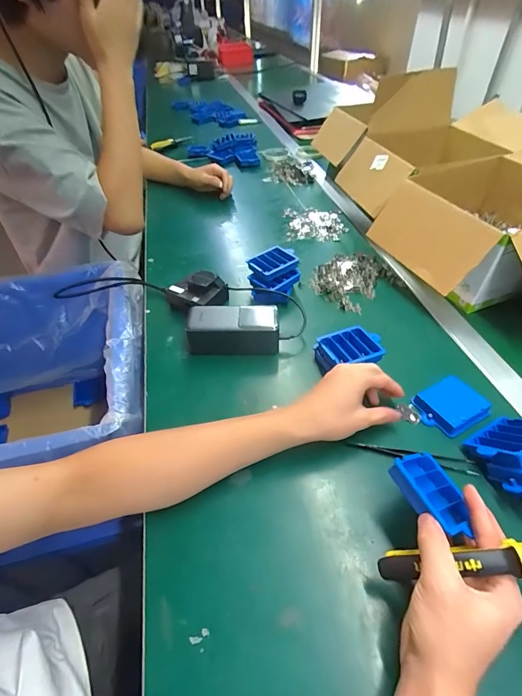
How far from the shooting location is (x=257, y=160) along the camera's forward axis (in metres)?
1.04

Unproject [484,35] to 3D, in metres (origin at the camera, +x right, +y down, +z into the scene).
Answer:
(0.722, -1.009, 1.207)

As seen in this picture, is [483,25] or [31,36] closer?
[31,36]

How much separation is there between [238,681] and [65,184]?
0.67m

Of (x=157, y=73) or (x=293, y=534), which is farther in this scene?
(x=157, y=73)

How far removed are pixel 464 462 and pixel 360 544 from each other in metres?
0.15

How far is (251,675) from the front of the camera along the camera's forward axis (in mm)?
280

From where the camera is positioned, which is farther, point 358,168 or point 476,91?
point 476,91

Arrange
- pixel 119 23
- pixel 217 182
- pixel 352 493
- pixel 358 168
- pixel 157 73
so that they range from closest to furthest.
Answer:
pixel 352 493, pixel 119 23, pixel 358 168, pixel 217 182, pixel 157 73

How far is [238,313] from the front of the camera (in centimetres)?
50.8

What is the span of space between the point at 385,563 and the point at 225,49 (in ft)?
9.47

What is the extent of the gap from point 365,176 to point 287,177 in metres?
0.28

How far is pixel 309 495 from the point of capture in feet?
1.22

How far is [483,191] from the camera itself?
66.6 cm

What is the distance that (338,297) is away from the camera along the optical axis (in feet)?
1.99

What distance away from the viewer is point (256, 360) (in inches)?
20.36

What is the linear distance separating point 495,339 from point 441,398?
7.09 inches

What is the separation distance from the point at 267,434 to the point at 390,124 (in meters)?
0.74

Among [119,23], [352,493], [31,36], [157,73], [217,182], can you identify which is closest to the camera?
[352,493]

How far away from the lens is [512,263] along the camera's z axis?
0.52 m

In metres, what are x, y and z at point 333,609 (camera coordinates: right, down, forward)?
(0.062, 0.224, 0.306)

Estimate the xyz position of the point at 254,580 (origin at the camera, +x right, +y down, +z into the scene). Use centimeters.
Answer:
(-0.7, 21.2, 32.4)

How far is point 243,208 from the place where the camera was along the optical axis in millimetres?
877
